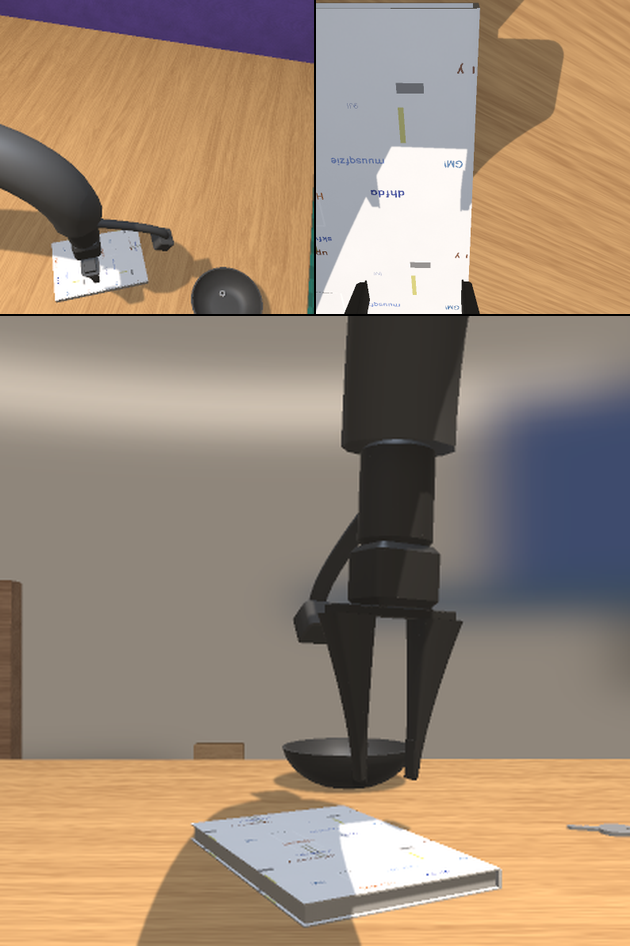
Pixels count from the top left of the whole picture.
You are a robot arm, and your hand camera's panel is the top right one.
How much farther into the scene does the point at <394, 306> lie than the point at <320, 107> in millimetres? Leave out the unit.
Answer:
61
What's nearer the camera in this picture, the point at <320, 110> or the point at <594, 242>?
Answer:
point at <320, 110>
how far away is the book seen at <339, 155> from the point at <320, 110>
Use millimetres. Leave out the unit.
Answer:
20
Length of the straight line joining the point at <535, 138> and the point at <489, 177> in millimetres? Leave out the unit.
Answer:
27
